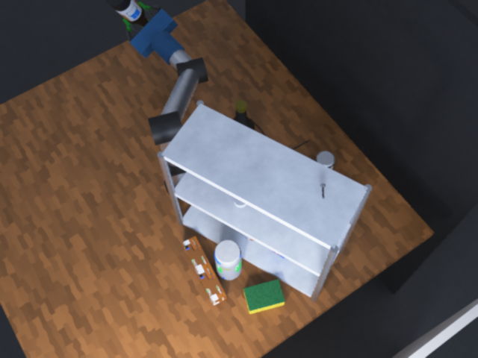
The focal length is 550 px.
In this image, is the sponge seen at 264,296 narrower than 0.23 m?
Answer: Yes.
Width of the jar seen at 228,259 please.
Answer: 0.07 m.
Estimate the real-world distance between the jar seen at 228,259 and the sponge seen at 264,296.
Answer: 0.16 m.
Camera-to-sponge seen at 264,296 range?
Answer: 1.48 m.
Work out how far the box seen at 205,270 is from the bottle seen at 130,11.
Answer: 0.78 m.
